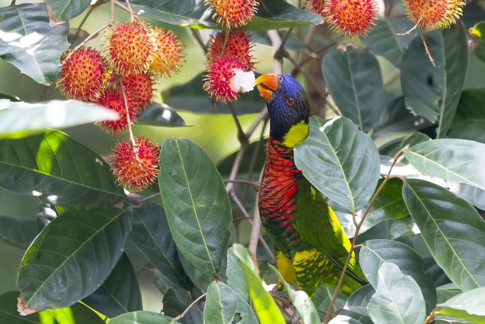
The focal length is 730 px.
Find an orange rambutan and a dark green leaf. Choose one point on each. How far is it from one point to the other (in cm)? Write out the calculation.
Orange rambutan: at (135, 163), depth ≈ 57.5 cm
Dark green leaf: at (195, 204), depth ≈ 60.3 cm
Gap in the image plane ≈ 5.6 cm
Depth gap = 60.3 − 57.5 = 2.8 cm
Total distance = √(gap in the image plane² + depth gap²) = √(5.6² + 2.8²) = 6.3 cm
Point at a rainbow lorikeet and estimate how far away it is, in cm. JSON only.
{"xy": [299, 199], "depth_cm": 74.0}
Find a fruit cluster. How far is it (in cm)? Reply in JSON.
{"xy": [123, 89], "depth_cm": 56.5}
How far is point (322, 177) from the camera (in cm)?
58.0
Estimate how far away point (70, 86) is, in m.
0.56
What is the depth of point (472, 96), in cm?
73.2
